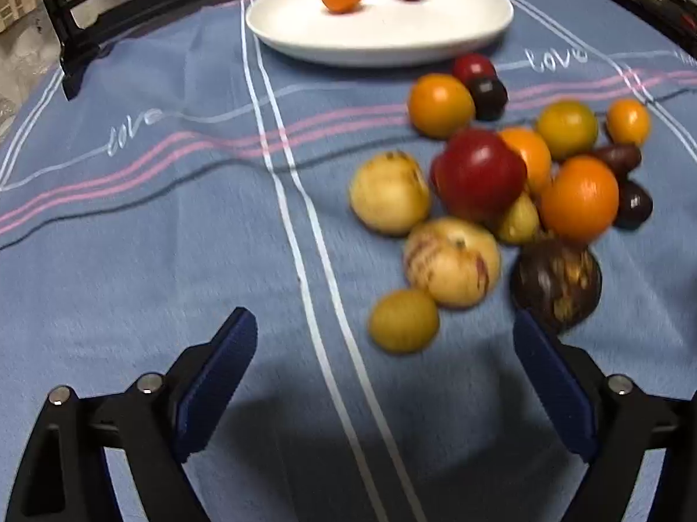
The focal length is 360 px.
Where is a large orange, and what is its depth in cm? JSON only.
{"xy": [579, 204], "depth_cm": 14.5}
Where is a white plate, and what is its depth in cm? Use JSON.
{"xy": [459, 15], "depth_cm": 32.3}
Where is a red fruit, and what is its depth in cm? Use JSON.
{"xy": [479, 178], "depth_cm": 13.6}
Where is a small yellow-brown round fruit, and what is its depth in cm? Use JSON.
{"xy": [405, 317], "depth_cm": 12.7}
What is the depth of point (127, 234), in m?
0.174
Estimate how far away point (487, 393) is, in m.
0.127
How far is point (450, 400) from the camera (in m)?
0.126
